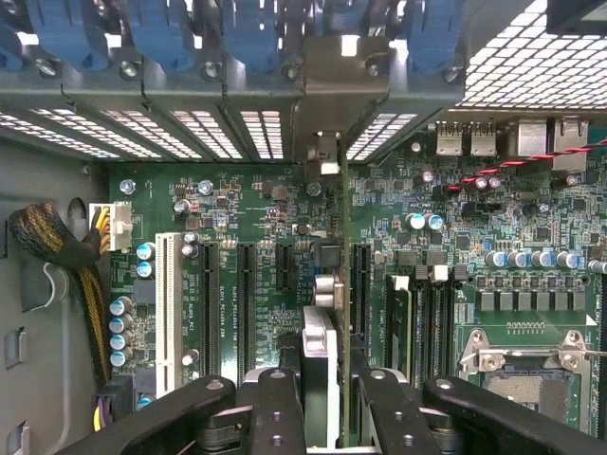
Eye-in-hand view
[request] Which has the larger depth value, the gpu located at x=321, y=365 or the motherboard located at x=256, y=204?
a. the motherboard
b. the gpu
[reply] a
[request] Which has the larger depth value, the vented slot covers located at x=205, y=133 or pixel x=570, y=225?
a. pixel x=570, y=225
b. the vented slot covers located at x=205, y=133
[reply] a
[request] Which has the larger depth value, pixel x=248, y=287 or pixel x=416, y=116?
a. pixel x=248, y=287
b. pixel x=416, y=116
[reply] a
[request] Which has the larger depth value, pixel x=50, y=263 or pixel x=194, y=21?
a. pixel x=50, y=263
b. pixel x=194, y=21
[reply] a
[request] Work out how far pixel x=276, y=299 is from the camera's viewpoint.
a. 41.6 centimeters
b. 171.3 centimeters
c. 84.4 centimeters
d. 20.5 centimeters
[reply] d
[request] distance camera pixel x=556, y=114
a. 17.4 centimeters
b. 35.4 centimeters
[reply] a
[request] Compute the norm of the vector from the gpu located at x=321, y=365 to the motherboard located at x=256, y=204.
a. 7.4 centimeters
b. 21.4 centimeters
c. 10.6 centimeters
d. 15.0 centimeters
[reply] c
